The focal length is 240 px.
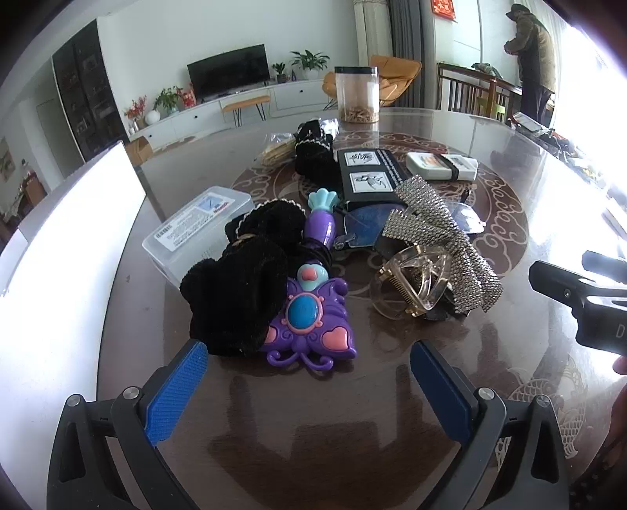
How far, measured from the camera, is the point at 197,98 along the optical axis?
6.723 feet

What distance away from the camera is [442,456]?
84mm

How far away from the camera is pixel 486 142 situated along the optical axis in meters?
0.347

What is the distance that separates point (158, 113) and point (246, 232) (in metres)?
3.115

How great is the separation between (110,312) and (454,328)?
28.2 centimetres

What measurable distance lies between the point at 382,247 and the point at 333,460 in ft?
0.412

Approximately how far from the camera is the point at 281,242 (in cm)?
15.1

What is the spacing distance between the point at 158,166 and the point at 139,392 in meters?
0.498

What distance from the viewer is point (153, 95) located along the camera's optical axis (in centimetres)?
183.9

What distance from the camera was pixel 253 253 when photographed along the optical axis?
0.404ft

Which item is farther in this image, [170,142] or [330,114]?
[170,142]

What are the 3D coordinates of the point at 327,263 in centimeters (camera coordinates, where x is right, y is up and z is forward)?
(1.2, 0.5, 14.7)

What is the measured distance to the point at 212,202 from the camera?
0.192 m

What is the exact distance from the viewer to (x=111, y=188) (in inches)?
8.06

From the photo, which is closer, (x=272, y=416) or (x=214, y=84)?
(x=272, y=416)

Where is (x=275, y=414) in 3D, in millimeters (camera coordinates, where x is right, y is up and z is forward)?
(-17, -77, 113)

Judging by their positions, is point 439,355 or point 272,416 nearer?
point 439,355

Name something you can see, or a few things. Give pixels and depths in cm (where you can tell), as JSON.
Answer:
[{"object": "black box", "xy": [368, 173], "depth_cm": 19.2}, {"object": "rhinestone bow", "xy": [435, 232], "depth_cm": 11.2}, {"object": "white board", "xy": [59, 251]}, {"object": "white bottle", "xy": [440, 165], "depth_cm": 23.5}, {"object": "clear plastic case", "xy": [196, 232]}, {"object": "purple butterfly toy wand", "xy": [310, 313], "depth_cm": 12.5}]
